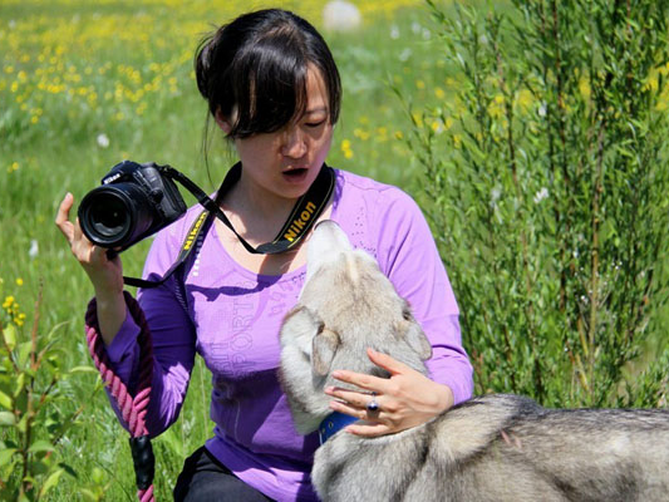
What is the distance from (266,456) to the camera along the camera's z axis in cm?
325

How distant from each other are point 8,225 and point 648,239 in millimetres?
4856

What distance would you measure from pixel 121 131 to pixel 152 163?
6893mm

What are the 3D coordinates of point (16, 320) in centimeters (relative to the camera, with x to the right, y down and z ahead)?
(-157, 34, 427)

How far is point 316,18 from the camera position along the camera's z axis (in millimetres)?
4405

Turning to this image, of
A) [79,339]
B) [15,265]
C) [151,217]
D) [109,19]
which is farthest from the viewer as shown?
[109,19]

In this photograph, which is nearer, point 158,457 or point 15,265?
point 158,457

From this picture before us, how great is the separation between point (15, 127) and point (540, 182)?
22.1 ft

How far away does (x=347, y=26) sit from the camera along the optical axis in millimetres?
15890

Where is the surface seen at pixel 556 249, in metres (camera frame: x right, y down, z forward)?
(1.00, -0.01, 3.93)

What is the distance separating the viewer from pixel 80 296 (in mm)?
5530

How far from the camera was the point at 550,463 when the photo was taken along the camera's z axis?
254 centimetres

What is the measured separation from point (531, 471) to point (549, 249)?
1.62m

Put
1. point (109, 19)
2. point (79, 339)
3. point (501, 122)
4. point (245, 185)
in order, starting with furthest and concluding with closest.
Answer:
point (109, 19) → point (79, 339) → point (501, 122) → point (245, 185)

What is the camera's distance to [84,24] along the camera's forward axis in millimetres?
15243

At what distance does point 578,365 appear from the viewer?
13.0 feet

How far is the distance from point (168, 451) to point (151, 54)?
9930 mm

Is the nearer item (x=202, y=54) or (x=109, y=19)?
(x=202, y=54)

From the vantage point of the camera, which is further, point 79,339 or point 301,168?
point 79,339

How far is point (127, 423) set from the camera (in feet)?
9.70

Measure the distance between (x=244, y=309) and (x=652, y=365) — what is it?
6.46 feet

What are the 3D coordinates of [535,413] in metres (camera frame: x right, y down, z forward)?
(0.65, 0.53, 2.82)

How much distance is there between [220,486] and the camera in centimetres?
320
